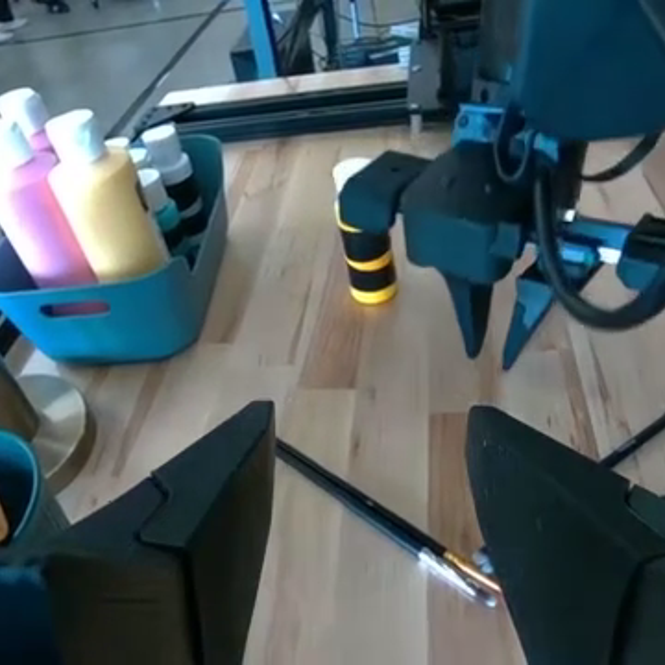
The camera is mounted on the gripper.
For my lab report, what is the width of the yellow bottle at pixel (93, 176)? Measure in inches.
1.8 in
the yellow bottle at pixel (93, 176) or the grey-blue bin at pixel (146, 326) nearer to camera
The yellow bottle
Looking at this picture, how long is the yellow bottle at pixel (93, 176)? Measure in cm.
10.2 cm
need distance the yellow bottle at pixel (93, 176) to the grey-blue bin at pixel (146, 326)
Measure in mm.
100 mm
